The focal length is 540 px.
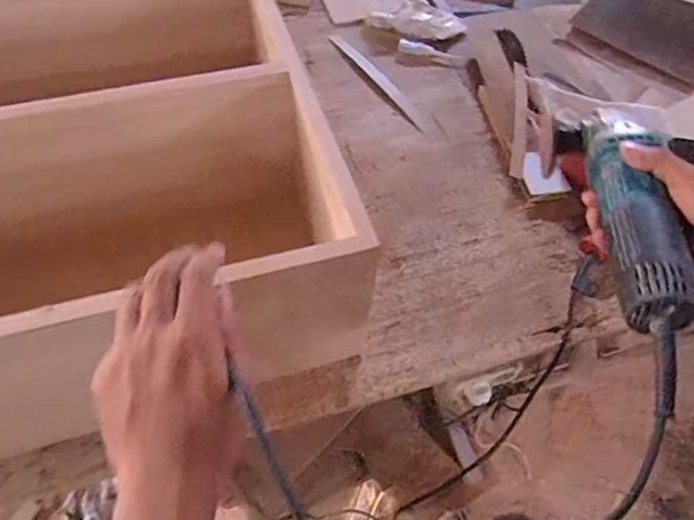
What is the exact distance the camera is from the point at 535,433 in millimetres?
1365

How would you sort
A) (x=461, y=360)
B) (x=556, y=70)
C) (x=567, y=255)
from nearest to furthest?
1. (x=461, y=360)
2. (x=567, y=255)
3. (x=556, y=70)

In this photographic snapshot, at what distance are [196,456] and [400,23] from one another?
974mm

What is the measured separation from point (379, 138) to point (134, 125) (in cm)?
40.5

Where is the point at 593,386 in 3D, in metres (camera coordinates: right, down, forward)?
(0.588, 0.302, 1.284)

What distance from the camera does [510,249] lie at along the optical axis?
0.807 metres

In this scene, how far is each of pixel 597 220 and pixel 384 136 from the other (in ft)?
1.568

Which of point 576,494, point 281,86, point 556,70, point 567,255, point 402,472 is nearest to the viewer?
point 281,86

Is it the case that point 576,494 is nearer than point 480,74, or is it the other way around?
point 480,74

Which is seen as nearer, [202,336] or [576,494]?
[202,336]

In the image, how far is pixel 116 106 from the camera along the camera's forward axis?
0.642 metres

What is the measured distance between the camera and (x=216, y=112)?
0.664 m

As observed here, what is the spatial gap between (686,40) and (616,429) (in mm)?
887

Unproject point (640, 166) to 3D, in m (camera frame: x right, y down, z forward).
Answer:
(0.263, -0.083, 0.482)

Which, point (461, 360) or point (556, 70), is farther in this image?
point (556, 70)

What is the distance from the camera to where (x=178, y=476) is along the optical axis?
298 millimetres

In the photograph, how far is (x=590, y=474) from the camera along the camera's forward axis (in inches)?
52.77

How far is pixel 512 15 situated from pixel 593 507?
117.4 centimetres

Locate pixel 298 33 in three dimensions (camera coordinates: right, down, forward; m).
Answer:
(-0.094, -0.444, 1.065)

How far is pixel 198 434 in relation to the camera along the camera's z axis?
306 millimetres

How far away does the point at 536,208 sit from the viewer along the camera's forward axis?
2.764 feet

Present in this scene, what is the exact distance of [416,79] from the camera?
1009 mm

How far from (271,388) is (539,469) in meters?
0.998
